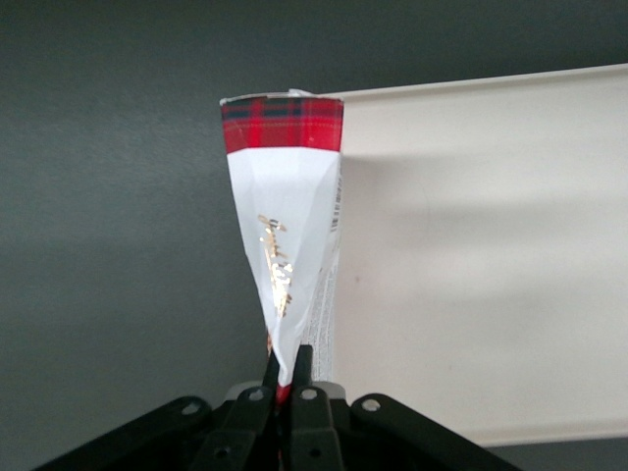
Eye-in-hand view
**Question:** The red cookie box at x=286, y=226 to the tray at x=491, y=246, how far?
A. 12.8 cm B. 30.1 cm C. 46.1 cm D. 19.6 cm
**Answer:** D. 19.6 cm

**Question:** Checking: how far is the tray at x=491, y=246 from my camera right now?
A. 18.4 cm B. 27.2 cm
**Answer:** B. 27.2 cm

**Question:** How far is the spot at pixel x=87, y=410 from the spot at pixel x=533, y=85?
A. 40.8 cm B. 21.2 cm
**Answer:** A. 40.8 cm

